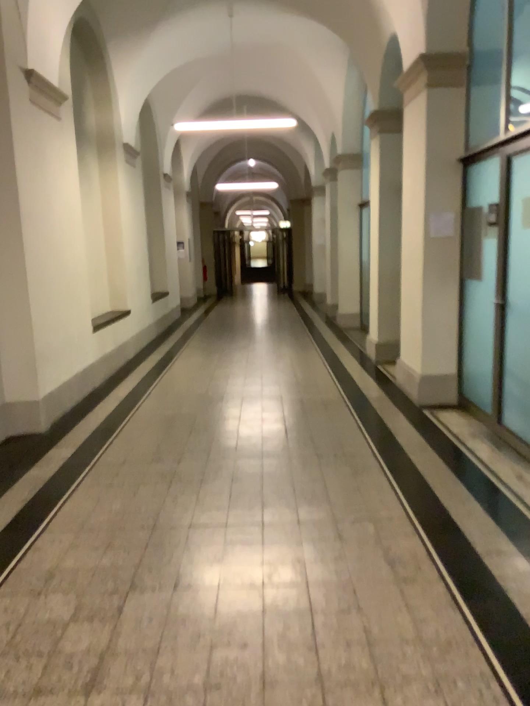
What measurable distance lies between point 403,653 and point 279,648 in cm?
45

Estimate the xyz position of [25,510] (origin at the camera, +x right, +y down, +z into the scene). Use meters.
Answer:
(-1.40, 0.97, 3.43)

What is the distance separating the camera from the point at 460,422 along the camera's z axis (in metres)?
4.82

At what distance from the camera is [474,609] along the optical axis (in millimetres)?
2375

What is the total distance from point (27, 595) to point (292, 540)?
49.3 inches

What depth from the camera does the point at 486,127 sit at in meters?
4.41

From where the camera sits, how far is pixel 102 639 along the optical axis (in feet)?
7.44

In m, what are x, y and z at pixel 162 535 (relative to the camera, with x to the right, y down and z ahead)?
(-0.53, 0.99, 3.06)

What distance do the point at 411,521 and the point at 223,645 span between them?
52.3 inches

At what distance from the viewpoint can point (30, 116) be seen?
485 cm

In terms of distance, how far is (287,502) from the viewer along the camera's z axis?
11.2 feet

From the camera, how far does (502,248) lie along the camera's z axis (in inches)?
169

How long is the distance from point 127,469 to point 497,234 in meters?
3.16

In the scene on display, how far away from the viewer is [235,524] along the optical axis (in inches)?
124

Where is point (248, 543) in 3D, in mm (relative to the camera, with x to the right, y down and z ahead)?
(-78, 1002, 2951)

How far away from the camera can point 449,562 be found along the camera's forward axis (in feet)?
8.92

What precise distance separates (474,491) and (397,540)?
0.79 meters
